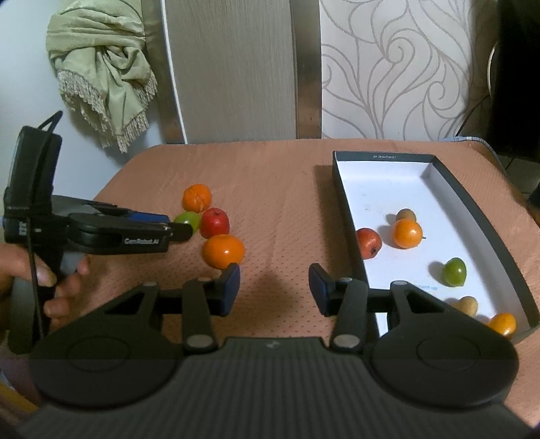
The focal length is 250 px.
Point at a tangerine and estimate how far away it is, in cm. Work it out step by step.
Location: (197, 196)
Opposite edges: (182, 195), (211, 200)
Apparent size = sqrt((211 - 182)**2 + (200 - 195)**2) = 29 px
Actual size ~ 3.9 cm
Depth = focal length * actual size / apparent size = 250 * 3.9 / 29 = 33.6 cm
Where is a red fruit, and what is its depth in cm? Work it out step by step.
Location: (214, 220)
Opposite edges: (200, 225), (228, 218)
Apparent size = sqrt((228 - 200)**2 + (225 - 218)**2) = 29 px
Actual size ~ 3.3 cm
Depth = focal length * actual size / apparent size = 250 * 3.3 / 29 = 28.4 cm
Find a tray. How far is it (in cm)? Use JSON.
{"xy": [375, 185], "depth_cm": 34.7}
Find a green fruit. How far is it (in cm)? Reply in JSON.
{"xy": [454, 272], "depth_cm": 18.8}
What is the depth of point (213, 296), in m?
0.091
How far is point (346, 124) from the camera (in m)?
0.591
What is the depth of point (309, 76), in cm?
47.1
